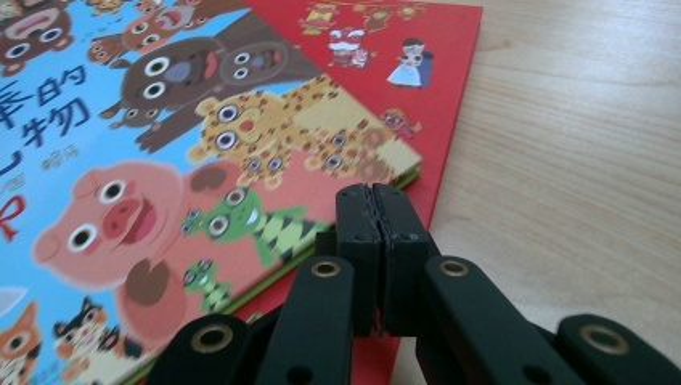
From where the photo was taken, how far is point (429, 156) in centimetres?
12.9

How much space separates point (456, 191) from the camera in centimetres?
13.1

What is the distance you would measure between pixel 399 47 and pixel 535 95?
0.206 feet

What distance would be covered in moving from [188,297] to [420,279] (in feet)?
0.23

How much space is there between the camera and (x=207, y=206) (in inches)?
4.67

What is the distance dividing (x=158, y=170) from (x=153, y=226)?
2.4 cm

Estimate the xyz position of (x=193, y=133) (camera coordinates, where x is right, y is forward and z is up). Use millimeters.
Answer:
(-57, 136, 23)

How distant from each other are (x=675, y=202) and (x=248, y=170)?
0.15m

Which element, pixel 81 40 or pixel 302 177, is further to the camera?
pixel 81 40

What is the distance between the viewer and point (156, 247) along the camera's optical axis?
0.11m

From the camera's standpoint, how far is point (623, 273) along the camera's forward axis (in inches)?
4.29

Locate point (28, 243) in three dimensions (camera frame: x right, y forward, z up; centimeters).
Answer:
(-10.9, 12.2, -1.8)

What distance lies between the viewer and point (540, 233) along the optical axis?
119 millimetres

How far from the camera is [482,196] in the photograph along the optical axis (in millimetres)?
129

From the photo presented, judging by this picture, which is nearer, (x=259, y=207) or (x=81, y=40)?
(x=259, y=207)

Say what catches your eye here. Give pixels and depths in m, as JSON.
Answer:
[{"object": "red book", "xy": [362, 47], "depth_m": 0.162}]

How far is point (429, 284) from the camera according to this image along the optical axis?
0.216 ft

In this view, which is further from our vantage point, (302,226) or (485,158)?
(485,158)
